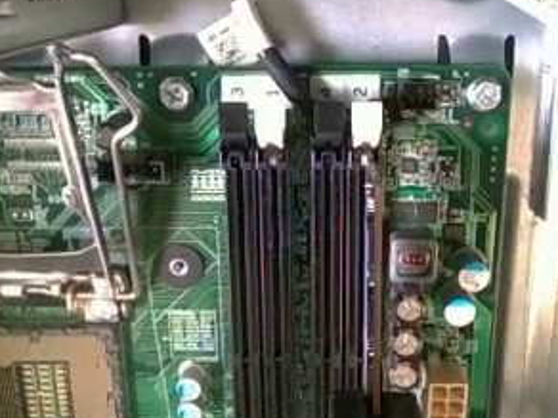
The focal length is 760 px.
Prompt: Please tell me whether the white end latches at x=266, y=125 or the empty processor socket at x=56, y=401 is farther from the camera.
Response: the empty processor socket

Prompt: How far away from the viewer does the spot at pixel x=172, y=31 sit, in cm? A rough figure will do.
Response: approx. 18 cm

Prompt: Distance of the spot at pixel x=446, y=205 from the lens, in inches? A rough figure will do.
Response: approx. 7 in

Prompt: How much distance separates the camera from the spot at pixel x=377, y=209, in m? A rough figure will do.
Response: approx. 0.18 m

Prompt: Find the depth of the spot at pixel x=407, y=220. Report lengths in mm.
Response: approx. 184 mm

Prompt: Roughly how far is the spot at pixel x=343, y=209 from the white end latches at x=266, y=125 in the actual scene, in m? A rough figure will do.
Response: approx. 0.03 m

